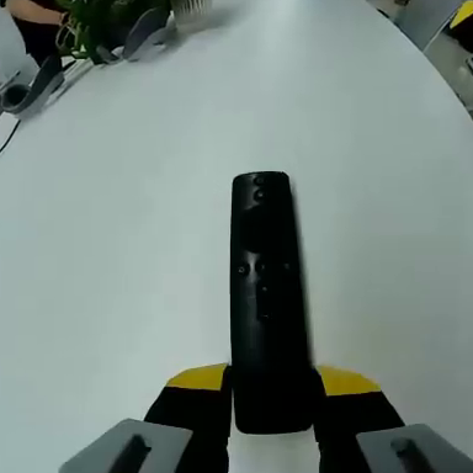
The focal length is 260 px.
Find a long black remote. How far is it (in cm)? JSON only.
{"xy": [275, 375], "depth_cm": 10.3}
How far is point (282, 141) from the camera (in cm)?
19.7
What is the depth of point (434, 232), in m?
0.156
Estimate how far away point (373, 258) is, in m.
0.149
